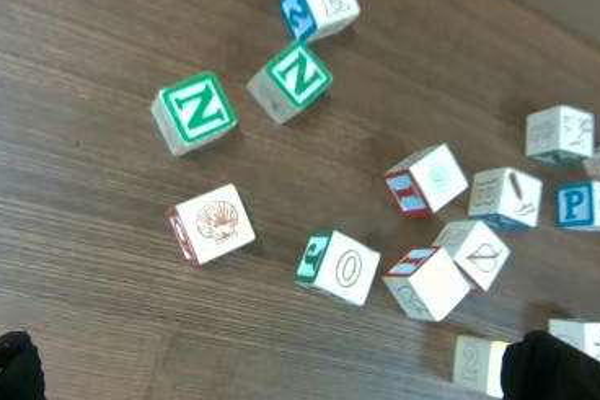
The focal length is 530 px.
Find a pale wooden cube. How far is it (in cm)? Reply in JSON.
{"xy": [209, 221], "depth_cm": 24.9}
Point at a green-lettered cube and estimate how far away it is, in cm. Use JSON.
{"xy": [194, 116], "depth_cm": 25.4}
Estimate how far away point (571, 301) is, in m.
0.361
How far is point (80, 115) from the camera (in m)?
0.264
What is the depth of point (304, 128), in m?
0.308
